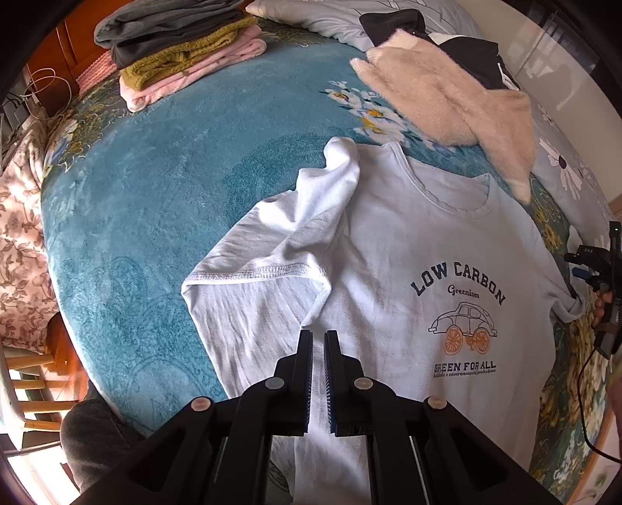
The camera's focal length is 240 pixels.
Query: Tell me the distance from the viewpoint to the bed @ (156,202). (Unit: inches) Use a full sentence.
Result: In this image, the depth of the bed @ (156,202) is roughly 8.0 in.
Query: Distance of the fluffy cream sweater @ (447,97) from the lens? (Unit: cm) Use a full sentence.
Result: The distance between the lens and the fluffy cream sweater @ (447,97) is 24.2 cm.
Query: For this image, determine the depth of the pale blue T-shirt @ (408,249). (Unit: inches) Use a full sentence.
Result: The estimated depth of the pale blue T-shirt @ (408,249) from the camera is 8.3 in.
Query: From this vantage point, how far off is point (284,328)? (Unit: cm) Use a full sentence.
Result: Point (284,328) sits 18.1 cm from the camera.
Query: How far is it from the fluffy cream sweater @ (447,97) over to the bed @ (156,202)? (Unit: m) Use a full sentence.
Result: From the fluffy cream sweater @ (447,97) to the bed @ (156,202) it is 0.412 m.
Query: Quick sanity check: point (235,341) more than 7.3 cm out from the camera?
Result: yes
